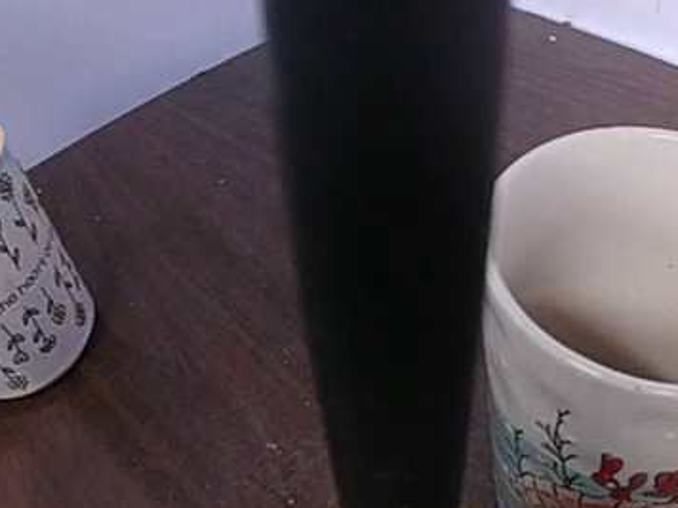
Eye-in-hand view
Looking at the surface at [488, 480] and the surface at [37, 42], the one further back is the surface at [37, 42].
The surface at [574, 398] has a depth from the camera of 12.7 centimetres.
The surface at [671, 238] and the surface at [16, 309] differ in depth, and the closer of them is the surface at [671, 238].
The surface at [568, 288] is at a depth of 19.1 centimetres.
